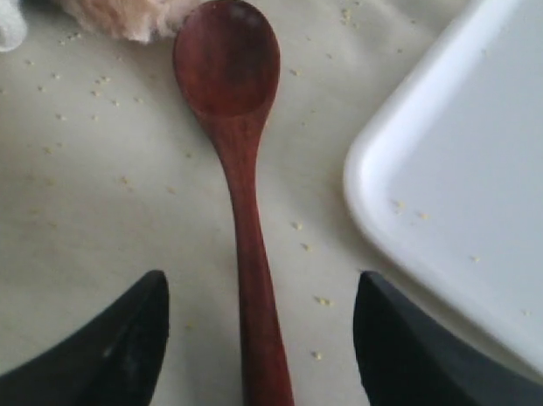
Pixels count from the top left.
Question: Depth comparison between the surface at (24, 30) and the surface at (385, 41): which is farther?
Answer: the surface at (385, 41)

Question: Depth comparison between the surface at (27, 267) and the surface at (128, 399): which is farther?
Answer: the surface at (27, 267)

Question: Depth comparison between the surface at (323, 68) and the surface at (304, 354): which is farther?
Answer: the surface at (323, 68)

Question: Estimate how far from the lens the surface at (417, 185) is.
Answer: 0.166 m

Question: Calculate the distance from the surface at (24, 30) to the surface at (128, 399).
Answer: 0.140 m

